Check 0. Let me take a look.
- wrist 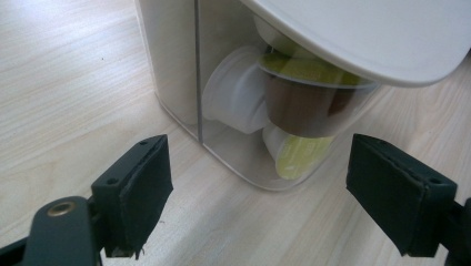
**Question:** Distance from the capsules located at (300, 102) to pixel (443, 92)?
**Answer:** 10.4 inches.

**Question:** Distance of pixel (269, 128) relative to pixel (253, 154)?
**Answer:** 1.3 inches.

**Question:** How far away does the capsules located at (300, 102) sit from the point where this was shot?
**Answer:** 3.9 inches.

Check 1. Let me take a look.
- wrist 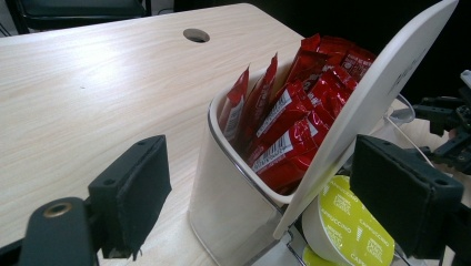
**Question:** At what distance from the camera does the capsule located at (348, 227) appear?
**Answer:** 5.2 inches.

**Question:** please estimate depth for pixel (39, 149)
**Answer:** 9.2 inches.

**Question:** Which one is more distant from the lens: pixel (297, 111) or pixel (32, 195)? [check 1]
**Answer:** Pixel (32, 195).

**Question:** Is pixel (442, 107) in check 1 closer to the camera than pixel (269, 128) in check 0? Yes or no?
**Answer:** No.

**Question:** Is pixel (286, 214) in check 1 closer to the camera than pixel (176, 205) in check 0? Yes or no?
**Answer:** Yes.

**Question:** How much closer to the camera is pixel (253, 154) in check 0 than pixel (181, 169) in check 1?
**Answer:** 3.3 inches.

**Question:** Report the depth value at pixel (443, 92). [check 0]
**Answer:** 10.4 inches.

